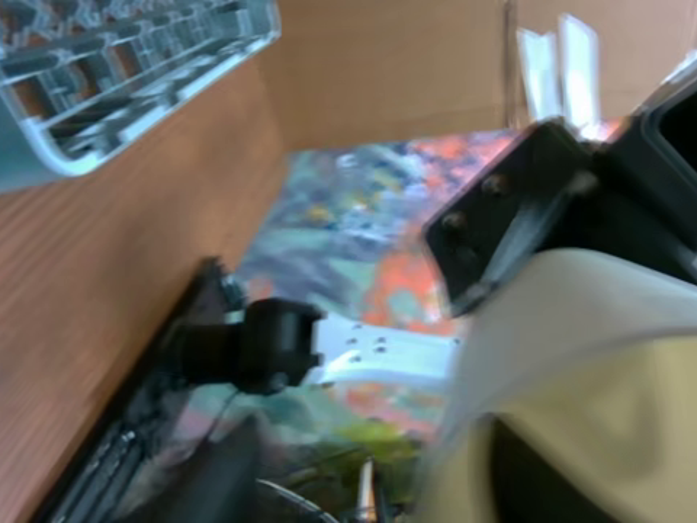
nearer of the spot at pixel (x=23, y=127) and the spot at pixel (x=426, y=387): The spot at pixel (x=23, y=127)
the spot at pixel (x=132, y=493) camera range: 41.5 centimetres
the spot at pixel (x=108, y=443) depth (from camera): 39.8 centimetres
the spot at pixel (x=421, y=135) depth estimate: 89.7 centimetres
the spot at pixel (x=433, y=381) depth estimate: 46.7 centimetres
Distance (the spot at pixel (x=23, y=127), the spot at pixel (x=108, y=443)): 26.3 centimetres
